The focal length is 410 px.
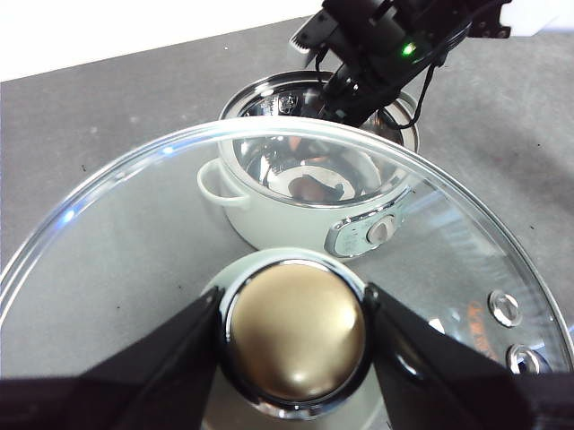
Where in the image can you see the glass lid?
[134, 233]

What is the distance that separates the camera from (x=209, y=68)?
2.524 feet

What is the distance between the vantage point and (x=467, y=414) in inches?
2.64

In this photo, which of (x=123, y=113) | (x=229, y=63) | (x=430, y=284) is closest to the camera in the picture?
(x=430, y=284)

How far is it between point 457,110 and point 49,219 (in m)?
0.693

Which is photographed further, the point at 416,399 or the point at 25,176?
the point at 25,176

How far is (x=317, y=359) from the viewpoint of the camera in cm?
10.0

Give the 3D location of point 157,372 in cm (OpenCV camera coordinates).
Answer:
(-2.7, 3.1, 8.0)

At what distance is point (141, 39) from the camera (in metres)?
0.778

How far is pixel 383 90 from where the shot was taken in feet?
1.281

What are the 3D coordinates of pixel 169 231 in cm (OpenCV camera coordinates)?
(-16.5, 2.1, 54.2)

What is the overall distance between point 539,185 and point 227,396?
2.105 ft

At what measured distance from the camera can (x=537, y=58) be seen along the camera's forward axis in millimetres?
829

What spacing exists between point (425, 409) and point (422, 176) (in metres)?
0.173

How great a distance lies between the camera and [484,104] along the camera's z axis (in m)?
0.733

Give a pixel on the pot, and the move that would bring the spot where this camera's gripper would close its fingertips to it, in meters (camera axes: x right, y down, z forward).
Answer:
[269,223], offset (-0.026, -0.018, 0.313)

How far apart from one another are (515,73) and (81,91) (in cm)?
80.6

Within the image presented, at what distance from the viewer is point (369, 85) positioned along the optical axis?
390mm
